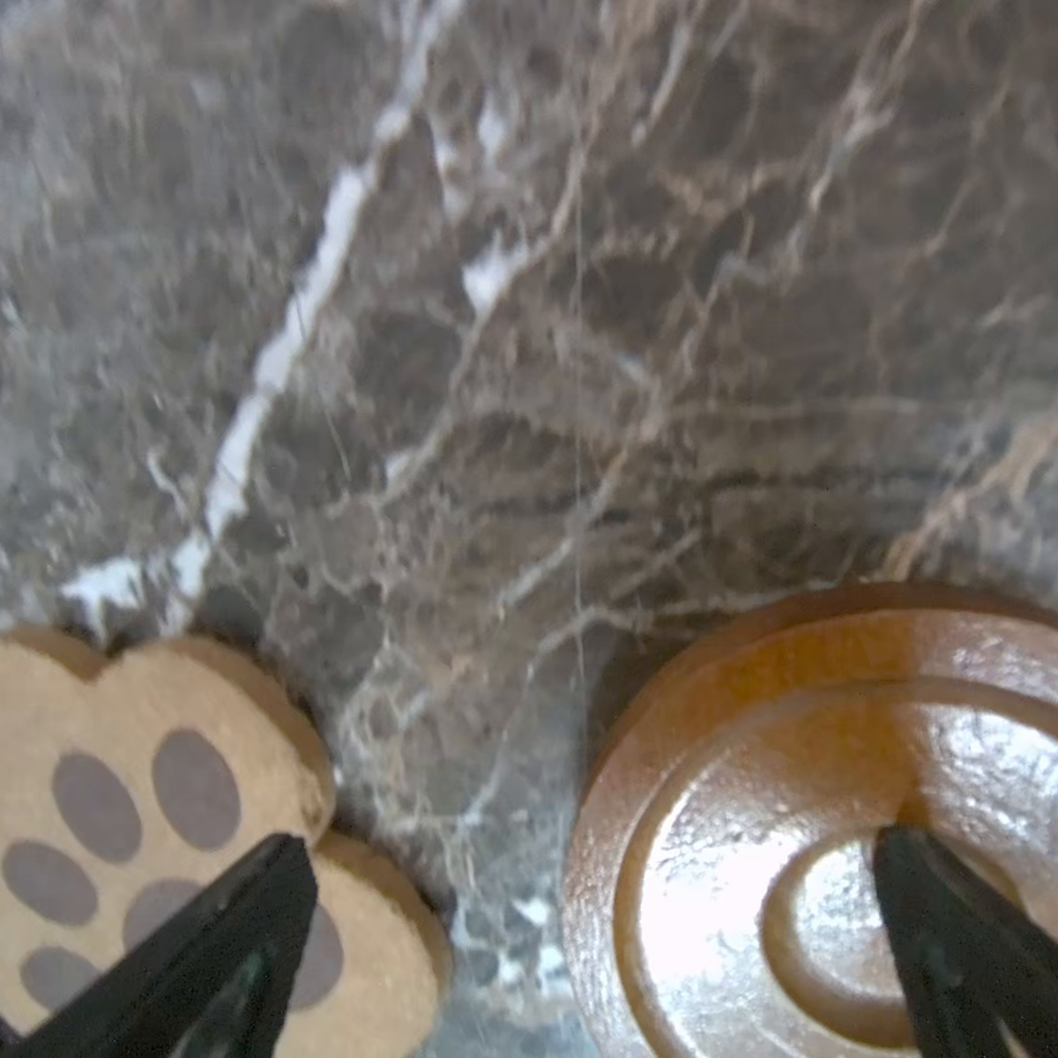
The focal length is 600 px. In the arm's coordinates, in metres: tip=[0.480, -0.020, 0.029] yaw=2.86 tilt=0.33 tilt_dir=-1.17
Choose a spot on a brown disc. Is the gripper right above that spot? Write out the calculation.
Brown disc: at (946, 707)
Spot straight below the gripper: (593, 850)
Gap right in the image ≈ 0.050 m
Gap up in the image ≈ 0.027 m
Image right, in the arm's axes = (cos(yaw), sin(yaw)) = (cos(2.86), sin(2.86)) = (-0.961, 0.278)
Image up, in the arm's axes = (-sin(yaw), cos(yaw)) = (-0.278, -0.961)
Move = gap right · image right + gap up · image up = 0.050 · (-0.961, 0.278) + 0.027 · (-0.278, -0.961) = (-0.056, -0.012) m
Target = tip + move = (0.480, -0.020) + (-0.056, -0.012) = (0.424, -0.032) m
Length of the move = √((-0.056)² + (-0.012)²) = 0.057 m
Lined up (within 0.02 m)? 0.057 ≥ 0.02, so no
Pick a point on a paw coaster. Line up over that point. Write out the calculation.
Paw coaster: at (112, 777)
Spot straight below the gripper: (593, 850)
Gap right in the image ≈ -0.100 m
Gap up in the image ≈ -0.003 m
Image right, in the arm's axes = (cos(yaw), sin(yaw)) = (cos(2.86), sin(2.86)) = (-0.961, 0.278)
Image up, in the arm's axes = (-sin(yaw), cos(yaw)) = (-0.278, -0.961)
Move = gap right · image right + gap up · image up = -0.100 · (-0.961, 0.278) + (-0.003) · (-0.278, -0.961) = (0.097, -0.025) m
Target = tip + move = (0.480, -0.020) + (0.097, -0.025) = (0.577, -0.045) m
Length of the move = √(0.097² + (-0.025)²) = 0.100 m
Lined up to begin with (within 0.02 m)? 0.100 ≥ 0.02, so no
